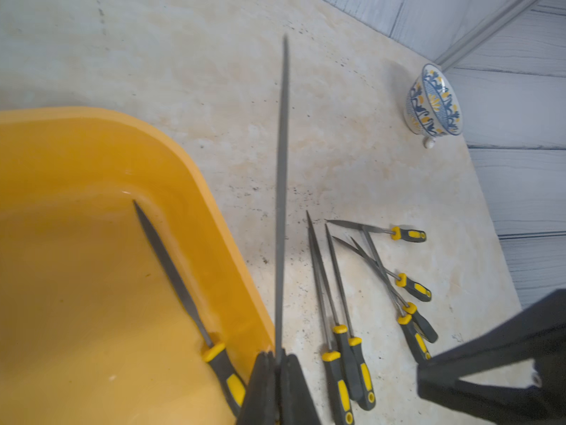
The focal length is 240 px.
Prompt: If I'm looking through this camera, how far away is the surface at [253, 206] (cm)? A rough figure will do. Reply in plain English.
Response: The surface at [253, 206] lies at roughly 23 centimetres from the camera.

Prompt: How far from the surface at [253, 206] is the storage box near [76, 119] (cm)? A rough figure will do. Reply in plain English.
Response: The real-world distance between the storage box near [76, 119] and the surface at [253, 206] is approximately 14 centimetres.

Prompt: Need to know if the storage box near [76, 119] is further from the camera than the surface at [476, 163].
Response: no

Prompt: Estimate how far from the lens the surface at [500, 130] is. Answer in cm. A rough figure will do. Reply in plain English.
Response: From the lens, the surface at [500, 130] is about 60 centimetres away.

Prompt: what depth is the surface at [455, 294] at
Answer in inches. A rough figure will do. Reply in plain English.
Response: The distance from the camera to the surface at [455, 294] is 16 inches.

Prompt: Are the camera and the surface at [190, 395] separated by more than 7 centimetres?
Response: yes

